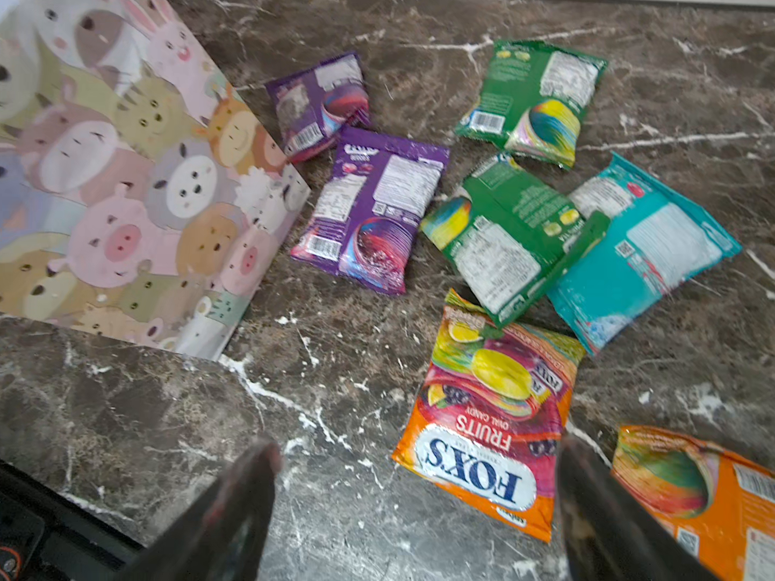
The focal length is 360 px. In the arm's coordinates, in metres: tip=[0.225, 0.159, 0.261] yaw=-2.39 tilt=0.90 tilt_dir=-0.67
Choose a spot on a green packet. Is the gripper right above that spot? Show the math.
Green packet: pixel (509, 230)
Going straight down, the gripper lands at: (461, 438)
Offset right in the picture ≈ 0.055 m
Offset up in the picture ≈ 0.160 m
Picture right, in the arm's axes = (cos(yaw), sin(yaw)) = (cos(-2.39), sin(-2.39)) = (-0.731, -0.683)
Picture up, in the arm's axes = (-sin(yaw), cos(yaw)) = (0.683, -0.731)
Move = offset right · picture right + offset up · picture up = 0.055 · (-0.731, -0.683) + 0.160 · (0.683, -0.731) = (0.069, -0.155) m
New position = tip + move = (0.225, 0.159) + (0.069, -0.155) = (0.294, 0.004) m
Distance to move = √(0.069² + (-0.155)²) = 0.170 m
Lined up (within 0.02 m)? 0.170 ≥ 0.02, so no
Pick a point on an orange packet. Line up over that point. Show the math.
Orange packet: pixel (728, 508)
Going straight down, the gripper lands at: (461, 438)
Offset right in the picture ≈ 0.180 m
Offset up in the picture ≈ -0.042 m
Picture right, in the arm's axes = (cos(yaw), sin(yaw)) = (cos(-2.39), sin(-2.39)) = (-0.731, -0.683)
Picture up, in the arm's axes = (-sin(yaw), cos(yaw)) = (0.683, -0.731)
Move = offset right · picture right + offset up · picture up = 0.180 · (-0.731, -0.683) + (-0.042) · (0.683, -0.731) = (-0.160, -0.092) m
New position = tip + move = (0.225, 0.159) + (-0.160, -0.092) = (0.065, 0.067) m
Distance to move = √((-0.160)² + (-0.092)²) = 0.185 m
Lined up before moving (within 0.02 m)? 0.185 ≥ 0.02, so no
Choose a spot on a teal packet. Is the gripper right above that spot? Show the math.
Teal packet: pixel (664, 241)
Going straight down, the gripper lands at: (461, 438)
Offset right in the picture ≈ 0.186 m
Offset up in the picture ≈ 0.145 m
Picture right, in the arm's axes = (cos(yaw), sin(yaw)) = (cos(-2.39), sin(-2.39)) = (-0.731, -0.683)
Picture up, in the arm's axes = (-sin(yaw), cos(yaw)) = (0.683, -0.731)
Move = offset right · picture right + offset up · picture up = 0.186 · (-0.731, -0.683) + 0.145 · (0.683, -0.731) = (-0.037, -0.233) m
New position = tip + move = (0.225, 0.159) + (-0.037, -0.233) = (0.188, -0.074) m
Distance to move = √((-0.037)² + (-0.233)²) = 0.236 m
Lined up (within 0.02 m)? 0.236 ≥ 0.02, so no
